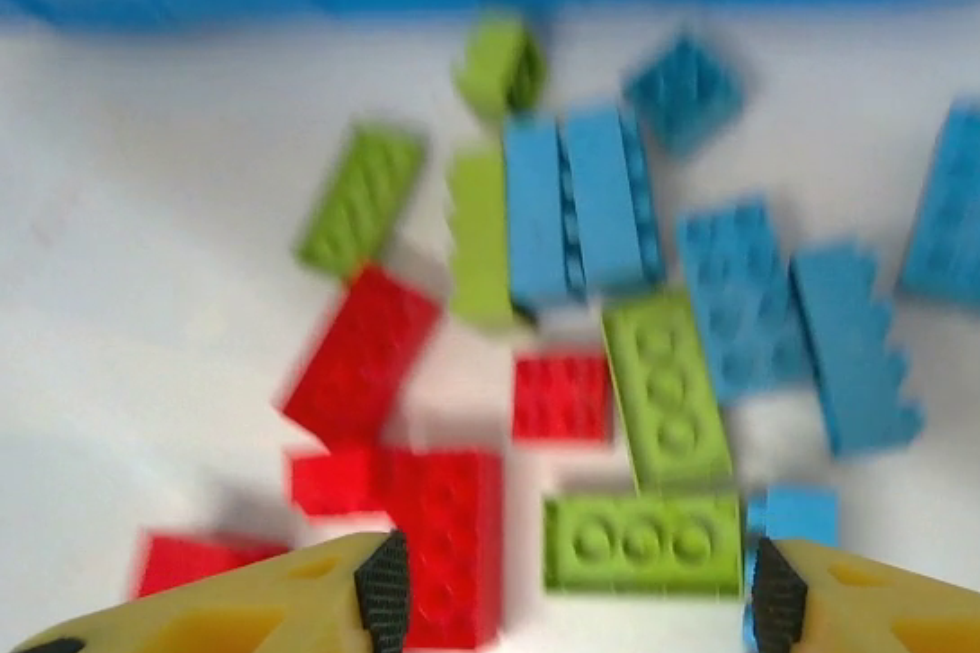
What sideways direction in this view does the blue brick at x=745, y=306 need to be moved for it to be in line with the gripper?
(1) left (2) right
(1)
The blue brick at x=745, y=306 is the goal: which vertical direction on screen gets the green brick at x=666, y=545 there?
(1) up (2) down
(1)
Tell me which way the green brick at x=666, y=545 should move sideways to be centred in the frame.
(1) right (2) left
(2)
